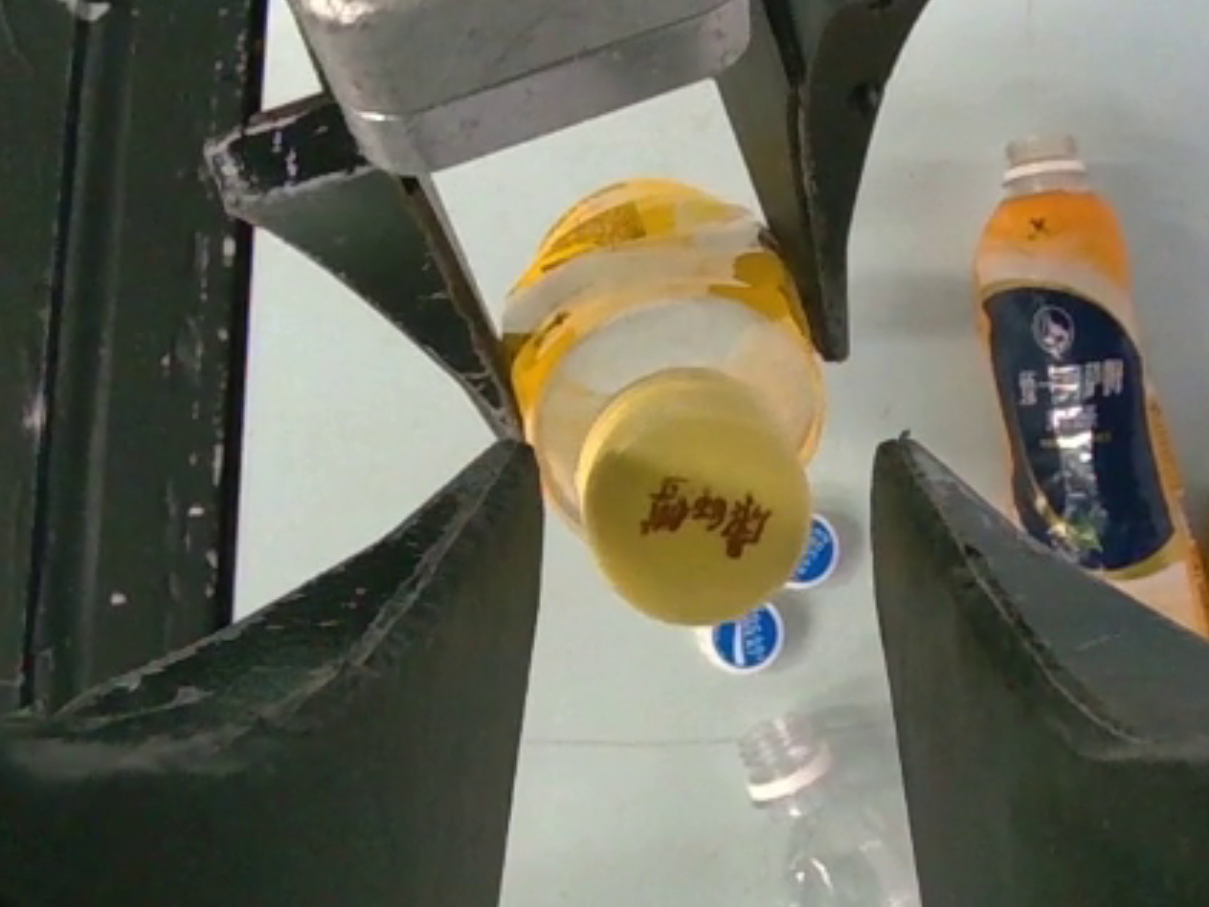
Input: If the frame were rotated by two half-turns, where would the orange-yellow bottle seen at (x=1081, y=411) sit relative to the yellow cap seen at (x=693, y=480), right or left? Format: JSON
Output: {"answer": "right"}
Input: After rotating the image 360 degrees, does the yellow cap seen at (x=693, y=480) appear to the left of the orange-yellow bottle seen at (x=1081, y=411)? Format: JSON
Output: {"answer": "yes"}
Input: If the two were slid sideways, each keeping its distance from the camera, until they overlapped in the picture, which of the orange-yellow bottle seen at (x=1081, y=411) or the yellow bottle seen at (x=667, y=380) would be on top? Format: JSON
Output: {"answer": "the yellow bottle"}
